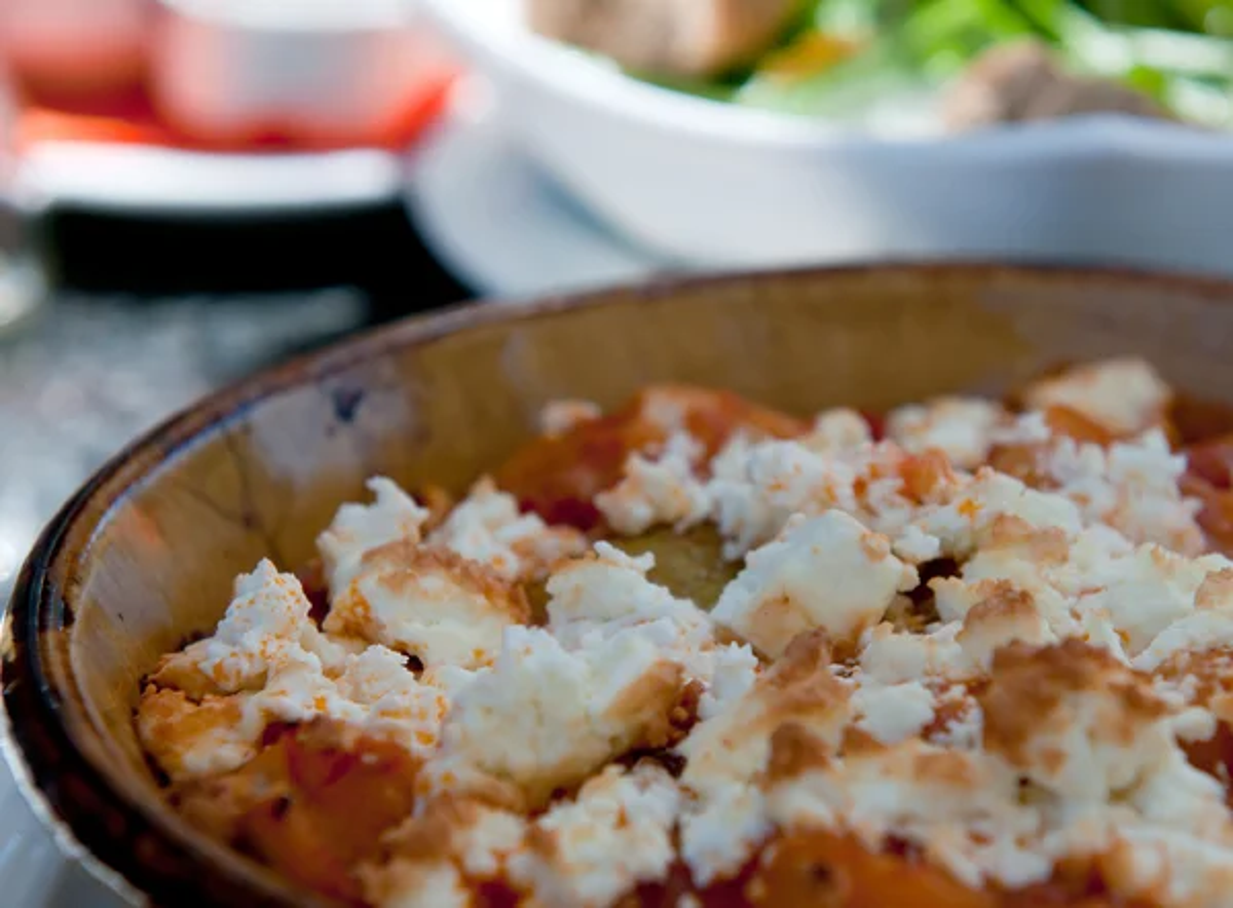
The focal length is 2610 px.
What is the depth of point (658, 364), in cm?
40.9
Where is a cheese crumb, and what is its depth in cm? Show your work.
Location: (553, 715)
Endpoints: (426, 769), (677, 664)
Size in the image = √((677 − 426)² + (769 − 664)²) = 272 px
True size ≈ 3.0 cm
Distance from the camera = focal length × true size ÷ size in the image = 2610 × 3.0 ÷ 272 = 28.8 cm
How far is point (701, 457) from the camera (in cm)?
37.9
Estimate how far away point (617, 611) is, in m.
0.32
